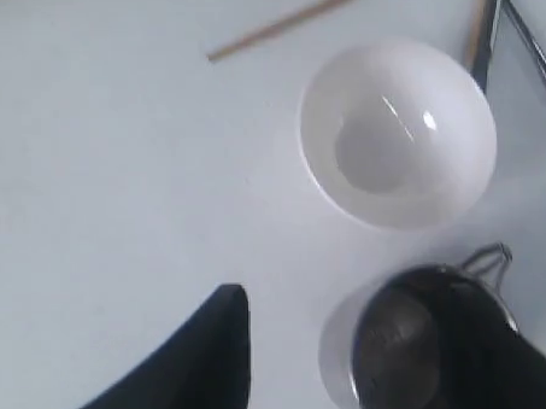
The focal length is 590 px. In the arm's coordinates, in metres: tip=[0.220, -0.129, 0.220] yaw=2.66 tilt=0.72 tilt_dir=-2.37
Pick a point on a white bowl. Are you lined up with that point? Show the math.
White bowl: pixel (400, 141)
Spot straight below the gripper: (237, 348)
Error right in the picture ≈ 0.091 m
Error up in the picture ≈ 0.120 m
Picture right, in the arm's axes = (cos(yaw), sin(yaw)) = (cos(2.66), sin(2.66)) = (-0.886, 0.463)
Picture up, in the arm's axes = (-sin(yaw), cos(yaw)) = (-0.463, -0.886)
Move = error right × picture right + error up × picture up = 0.091 × (-0.886, 0.463) + 0.120 × (-0.463, -0.886) = (-0.136, -0.064) m
Goal = tip + move = (0.220, -0.129) + (-0.136, -0.064) = (0.084, -0.193) m
Length of the move = √((-0.136)² + (-0.064)²) = 0.150 m
Lined up (within 0.02 m)? 0.150 ≥ 0.02, so no
